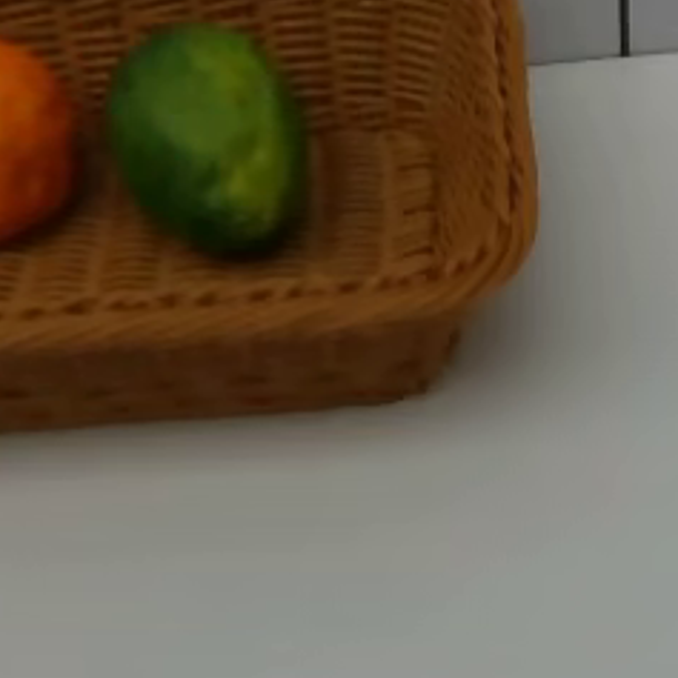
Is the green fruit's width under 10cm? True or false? True
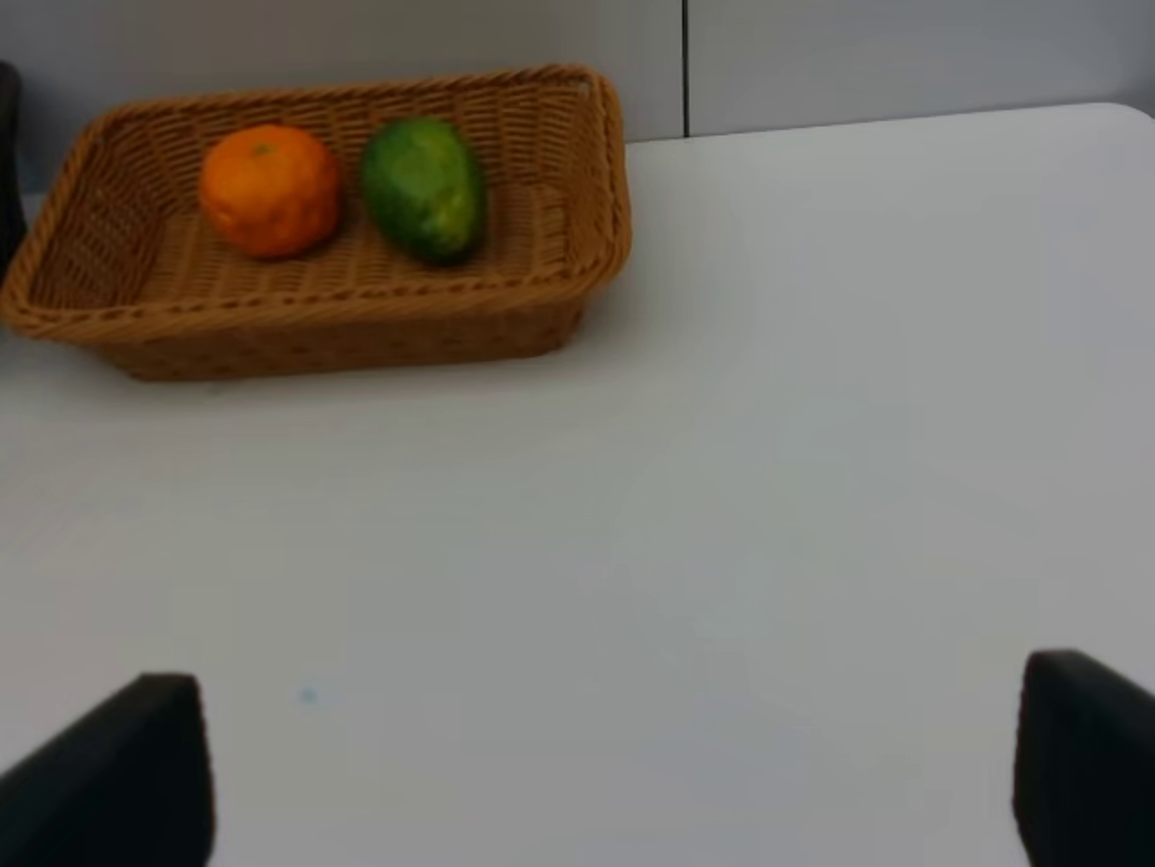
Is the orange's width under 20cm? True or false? True
